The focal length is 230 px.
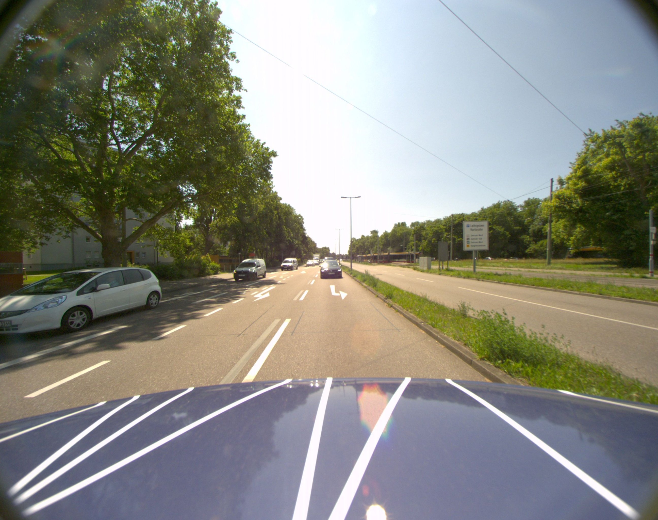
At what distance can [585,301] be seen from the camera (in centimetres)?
900

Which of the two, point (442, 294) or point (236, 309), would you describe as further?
point (442, 294)

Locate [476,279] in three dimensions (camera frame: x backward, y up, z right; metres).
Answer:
(-16.70, -1.20, 10.59)

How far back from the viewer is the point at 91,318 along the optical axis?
234 inches

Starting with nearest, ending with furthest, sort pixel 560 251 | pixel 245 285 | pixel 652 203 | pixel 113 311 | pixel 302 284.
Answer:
pixel 113 311 < pixel 302 284 < pixel 245 285 < pixel 652 203 < pixel 560 251

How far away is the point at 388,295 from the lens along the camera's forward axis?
8.63 metres

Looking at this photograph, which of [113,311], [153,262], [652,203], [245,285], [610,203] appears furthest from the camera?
[153,262]

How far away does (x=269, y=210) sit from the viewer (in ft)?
146

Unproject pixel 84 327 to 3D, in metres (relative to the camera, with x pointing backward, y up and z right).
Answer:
(-5.78, -1.62, -6.14)

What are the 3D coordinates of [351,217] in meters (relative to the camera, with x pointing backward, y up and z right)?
(-27.08, 5.21, 2.52)

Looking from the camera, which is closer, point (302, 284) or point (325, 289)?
point (325, 289)

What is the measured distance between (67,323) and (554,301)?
49.8 ft

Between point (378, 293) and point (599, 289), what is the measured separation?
383 inches

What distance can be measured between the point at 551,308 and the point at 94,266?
55.1 metres

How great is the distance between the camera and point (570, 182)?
2541 centimetres

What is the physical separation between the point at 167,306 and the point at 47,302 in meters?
4.01

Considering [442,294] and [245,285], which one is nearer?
[442,294]

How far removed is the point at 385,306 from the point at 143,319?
7674 millimetres

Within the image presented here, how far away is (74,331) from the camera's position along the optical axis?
550 cm

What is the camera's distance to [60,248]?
38700mm

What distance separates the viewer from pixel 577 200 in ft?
79.3

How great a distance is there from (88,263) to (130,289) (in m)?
44.1

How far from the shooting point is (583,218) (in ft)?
77.9
